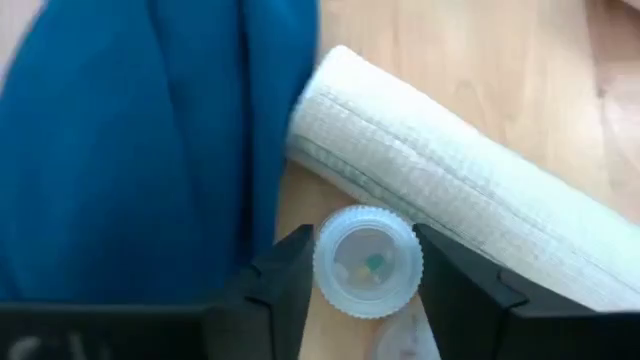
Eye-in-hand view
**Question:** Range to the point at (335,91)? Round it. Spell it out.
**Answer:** Eleven centimetres.

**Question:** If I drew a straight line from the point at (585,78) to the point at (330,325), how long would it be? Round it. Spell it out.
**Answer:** Seventeen centimetres.

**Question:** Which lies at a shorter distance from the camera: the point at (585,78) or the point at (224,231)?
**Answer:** The point at (224,231).

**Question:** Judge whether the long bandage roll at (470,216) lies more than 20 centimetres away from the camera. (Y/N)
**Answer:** N.

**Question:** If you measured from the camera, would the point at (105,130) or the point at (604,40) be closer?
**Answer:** The point at (105,130).

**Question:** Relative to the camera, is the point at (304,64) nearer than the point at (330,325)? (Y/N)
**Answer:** Y.

